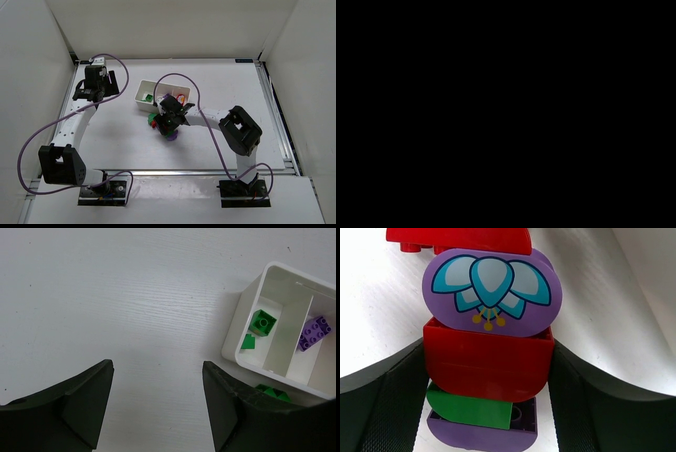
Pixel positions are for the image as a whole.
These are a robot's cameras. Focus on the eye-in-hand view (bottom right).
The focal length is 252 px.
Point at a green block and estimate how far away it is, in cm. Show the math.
Position in the image: (467, 409)
Endpoints: (426, 397), (510, 420)
Apparent size = sqrt((510 - 426)^2 + (420 - 397)^2) = 87 px
Physical size: about 4.8 cm
Depth = focal length * physical size / apparent size = 252 * 4.8 / 87 = 13.9 cm
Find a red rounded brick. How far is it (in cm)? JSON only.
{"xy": [487, 371], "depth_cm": 12.5}
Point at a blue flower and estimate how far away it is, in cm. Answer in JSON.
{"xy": [489, 291], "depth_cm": 11.0}
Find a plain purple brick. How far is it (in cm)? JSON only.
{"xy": [480, 437], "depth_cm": 14.4}
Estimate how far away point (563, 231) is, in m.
0.129
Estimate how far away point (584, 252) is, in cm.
13.1
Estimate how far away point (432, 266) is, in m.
0.110
